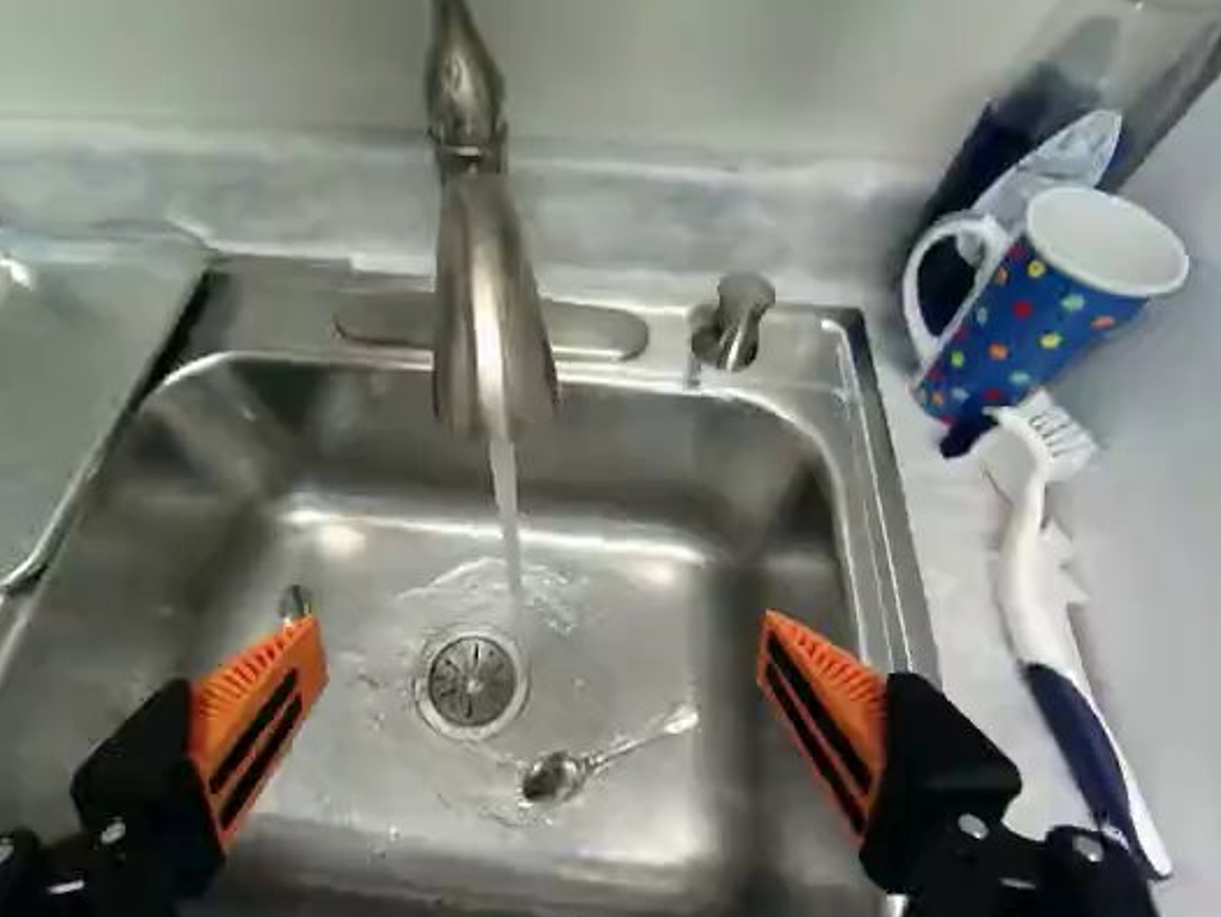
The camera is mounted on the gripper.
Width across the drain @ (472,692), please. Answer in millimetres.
About 106mm.
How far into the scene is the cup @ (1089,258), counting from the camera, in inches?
About 11.7in.
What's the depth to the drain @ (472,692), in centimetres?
About 54.6cm.
